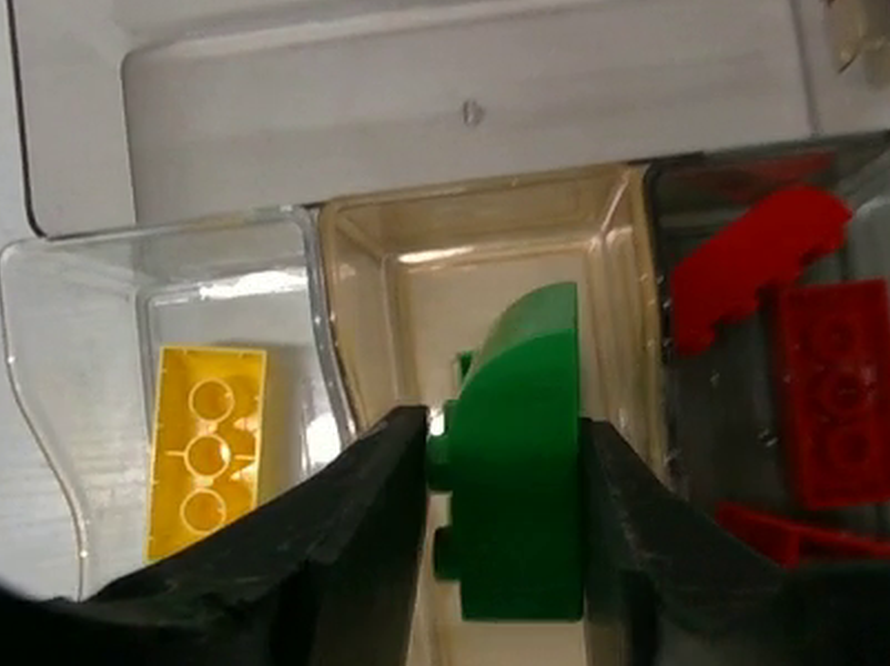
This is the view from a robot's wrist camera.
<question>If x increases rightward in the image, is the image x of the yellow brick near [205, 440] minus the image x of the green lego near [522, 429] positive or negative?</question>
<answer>negative</answer>
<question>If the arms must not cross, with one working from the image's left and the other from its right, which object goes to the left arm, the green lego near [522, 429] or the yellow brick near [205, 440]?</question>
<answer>the yellow brick</answer>
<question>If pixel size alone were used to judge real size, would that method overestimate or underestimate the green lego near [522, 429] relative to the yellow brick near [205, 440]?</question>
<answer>overestimate</answer>
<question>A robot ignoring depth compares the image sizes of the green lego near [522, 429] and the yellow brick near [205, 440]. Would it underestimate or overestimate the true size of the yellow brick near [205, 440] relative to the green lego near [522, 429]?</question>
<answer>underestimate</answer>
